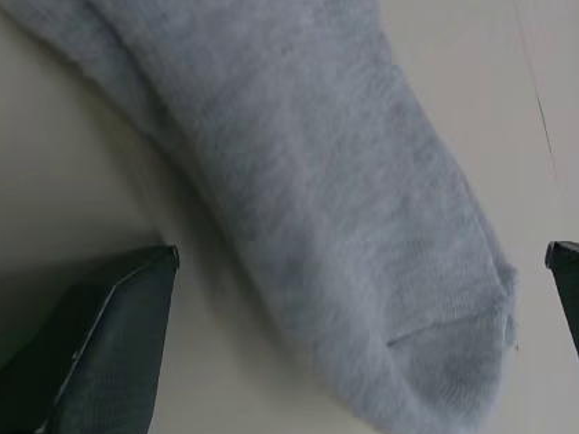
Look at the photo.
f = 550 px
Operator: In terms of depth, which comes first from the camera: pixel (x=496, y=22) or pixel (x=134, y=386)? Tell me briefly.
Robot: From the camera's viewpoint, the closer of pixel (x=496, y=22) and pixel (x=134, y=386) is pixel (x=134, y=386).
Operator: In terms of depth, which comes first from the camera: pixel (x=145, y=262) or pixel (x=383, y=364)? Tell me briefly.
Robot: From the camera's viewpoint, the closer of pixel (x=145, y=262) and pixel (x=383, y=364) is pixel (x=145, y=262).
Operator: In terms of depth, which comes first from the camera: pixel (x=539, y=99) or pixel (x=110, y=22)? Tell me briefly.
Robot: From the camera's viewpoint, the closer of pixel (x=539, y=99) and pixel (x=110, y=22) is pixel (x=110, y=22).
